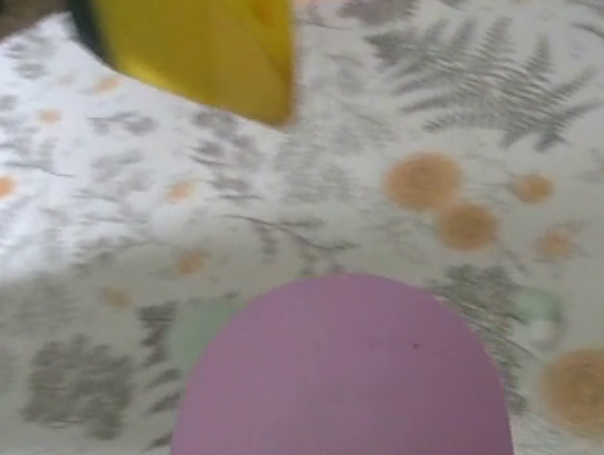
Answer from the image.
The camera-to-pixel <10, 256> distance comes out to 442 mm.
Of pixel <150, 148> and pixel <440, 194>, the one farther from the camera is pixel <150, 148>.
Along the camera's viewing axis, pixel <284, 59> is 130 mm out.
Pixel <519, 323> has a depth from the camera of 320 mm.
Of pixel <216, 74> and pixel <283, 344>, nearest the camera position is pixel <283, 344>.
